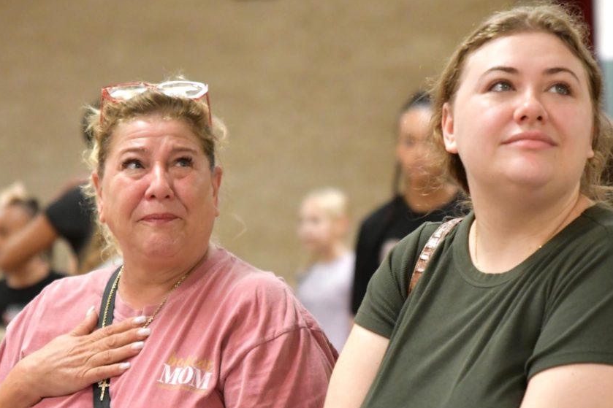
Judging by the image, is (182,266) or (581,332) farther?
(182,266)

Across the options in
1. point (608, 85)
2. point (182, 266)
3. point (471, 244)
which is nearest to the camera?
point (471, 244)

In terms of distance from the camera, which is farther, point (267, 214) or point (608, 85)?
point (608, 85)

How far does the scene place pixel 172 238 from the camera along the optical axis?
207cm

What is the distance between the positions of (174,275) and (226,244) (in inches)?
182

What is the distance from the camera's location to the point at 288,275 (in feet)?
22.2

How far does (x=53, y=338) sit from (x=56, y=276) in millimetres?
2609

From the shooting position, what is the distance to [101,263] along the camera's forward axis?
3.26 meters

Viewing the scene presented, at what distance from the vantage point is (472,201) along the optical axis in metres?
1.79

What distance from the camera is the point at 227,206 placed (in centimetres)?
257

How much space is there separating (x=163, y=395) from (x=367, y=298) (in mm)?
396

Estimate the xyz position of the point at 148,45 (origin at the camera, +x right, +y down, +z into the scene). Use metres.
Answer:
(-0.98, -0.98, 7.02)

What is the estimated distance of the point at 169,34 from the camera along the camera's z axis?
698 cm

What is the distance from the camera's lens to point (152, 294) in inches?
83.5

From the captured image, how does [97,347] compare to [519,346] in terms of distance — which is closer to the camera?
[519,346]

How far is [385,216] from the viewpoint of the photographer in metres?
3.54

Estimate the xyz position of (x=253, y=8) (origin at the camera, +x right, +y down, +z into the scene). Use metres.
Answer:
(-0.32, -1.19, 6.87)

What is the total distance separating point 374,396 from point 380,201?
16.2 ft

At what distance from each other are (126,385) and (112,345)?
3.4 inches

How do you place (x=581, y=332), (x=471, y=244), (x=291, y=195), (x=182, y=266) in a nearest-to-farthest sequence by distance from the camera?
(x=581, y=332)
(x=471, y=244)
(x=182, y=266)
(x=291, y=195)

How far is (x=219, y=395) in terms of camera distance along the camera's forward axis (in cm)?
194

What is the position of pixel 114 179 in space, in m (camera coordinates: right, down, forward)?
(-0.36, -0.04, 2.11)

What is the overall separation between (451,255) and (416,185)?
1.60 metres
